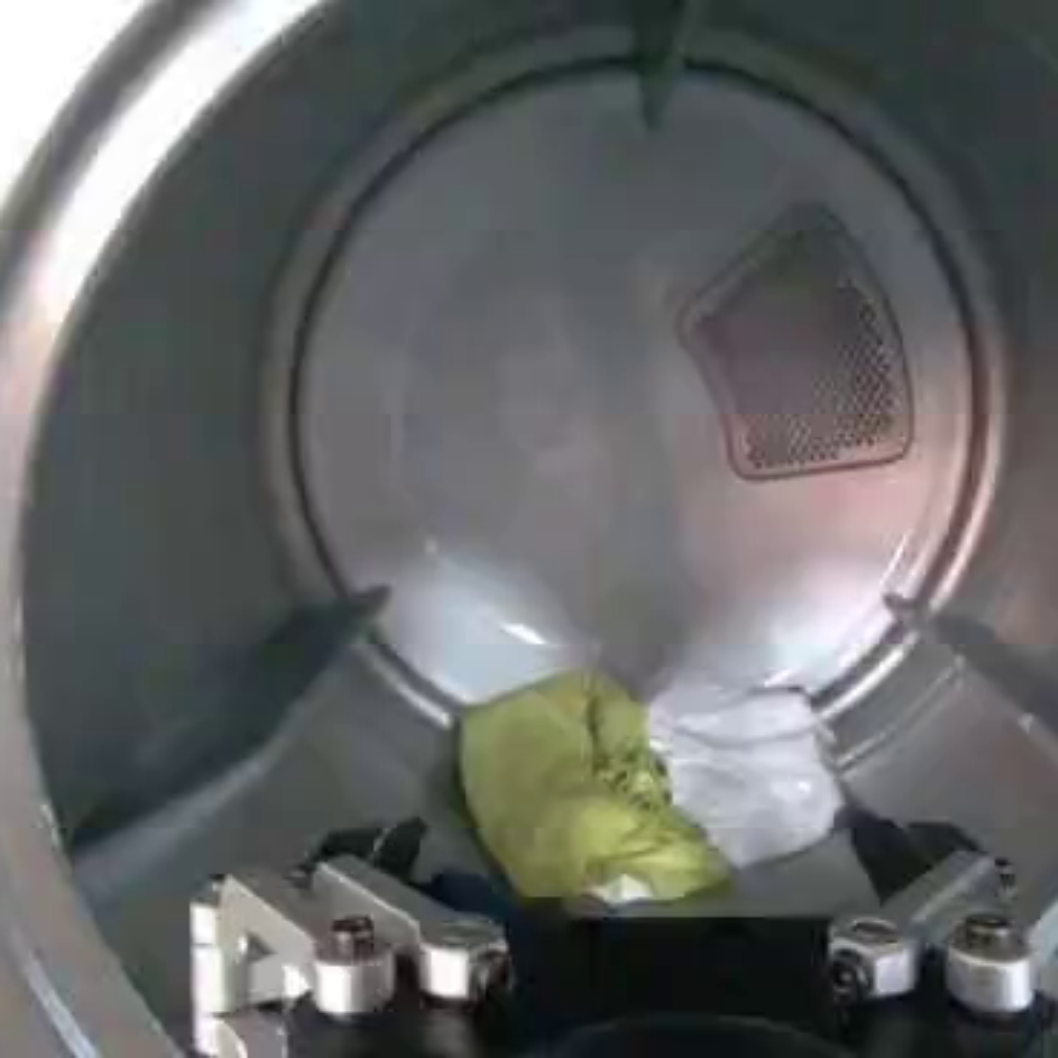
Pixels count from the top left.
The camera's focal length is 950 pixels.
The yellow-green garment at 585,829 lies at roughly 2.8 in from the camera.
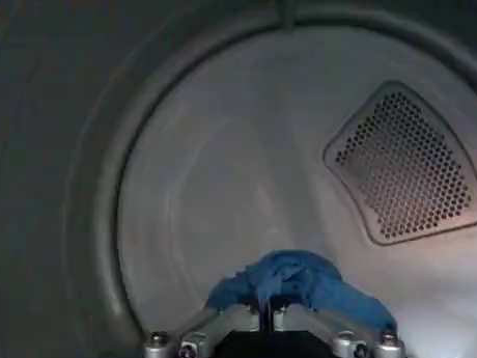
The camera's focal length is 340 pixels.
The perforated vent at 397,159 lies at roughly 19.3 in from the camera.
